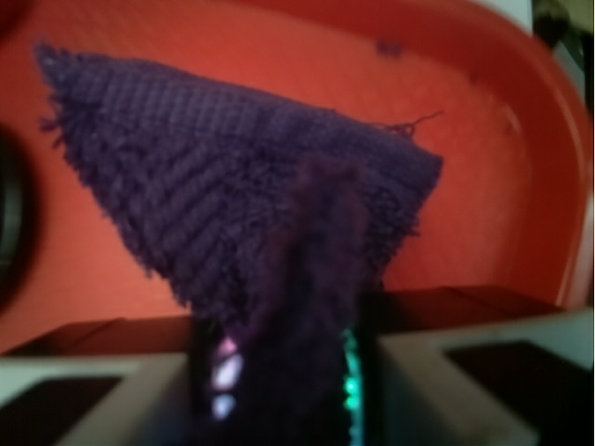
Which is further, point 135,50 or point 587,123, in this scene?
point 135,50

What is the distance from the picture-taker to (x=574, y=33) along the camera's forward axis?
108mm

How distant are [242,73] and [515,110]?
0.099 meters

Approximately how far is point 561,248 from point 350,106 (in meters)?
0.081

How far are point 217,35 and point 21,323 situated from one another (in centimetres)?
13.0

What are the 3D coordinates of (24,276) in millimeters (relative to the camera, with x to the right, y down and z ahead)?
(-96, 18, 107)

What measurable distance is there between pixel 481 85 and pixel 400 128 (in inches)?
1.40

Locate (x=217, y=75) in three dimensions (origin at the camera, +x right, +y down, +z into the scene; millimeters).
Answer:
(-24, -56, 111)

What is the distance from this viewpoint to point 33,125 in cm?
11.3

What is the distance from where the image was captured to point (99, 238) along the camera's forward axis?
0.350 feet

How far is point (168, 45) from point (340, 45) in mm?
65

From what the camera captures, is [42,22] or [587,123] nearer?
[587,123]

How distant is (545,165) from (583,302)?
4.6 cm

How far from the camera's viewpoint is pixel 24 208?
10.9 cm

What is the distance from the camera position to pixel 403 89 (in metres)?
0.106

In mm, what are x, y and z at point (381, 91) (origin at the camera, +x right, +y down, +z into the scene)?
(35, -48, 106)

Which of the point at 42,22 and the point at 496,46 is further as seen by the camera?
the point at 42,22

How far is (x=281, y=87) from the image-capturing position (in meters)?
0.108

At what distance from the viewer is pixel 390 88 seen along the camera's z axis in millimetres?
106

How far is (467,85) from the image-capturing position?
0.345 ft

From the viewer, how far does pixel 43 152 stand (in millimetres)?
111
